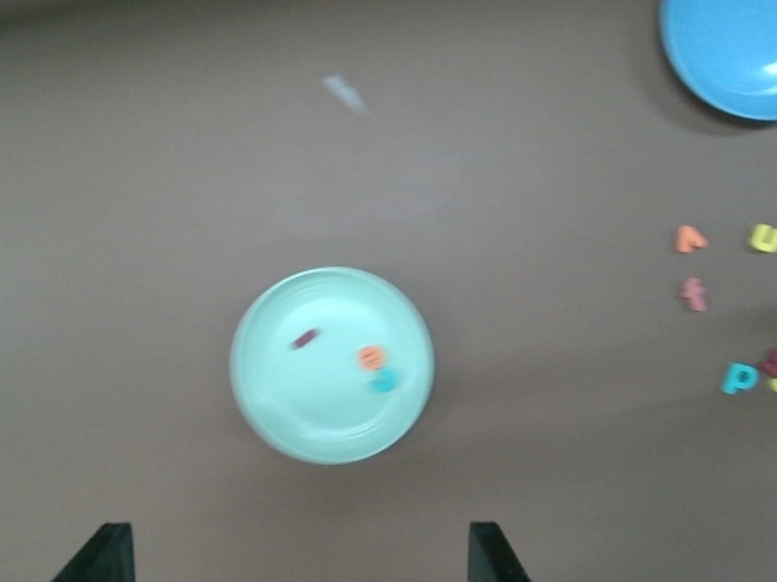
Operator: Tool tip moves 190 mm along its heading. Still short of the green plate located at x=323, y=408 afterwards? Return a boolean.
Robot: True
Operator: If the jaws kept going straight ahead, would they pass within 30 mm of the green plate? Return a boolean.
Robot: False
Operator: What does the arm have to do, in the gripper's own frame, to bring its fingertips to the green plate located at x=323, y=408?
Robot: Left: 6 mm, down: 66 mm and forward: 420 mm
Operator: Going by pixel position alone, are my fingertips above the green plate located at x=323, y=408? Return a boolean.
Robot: False
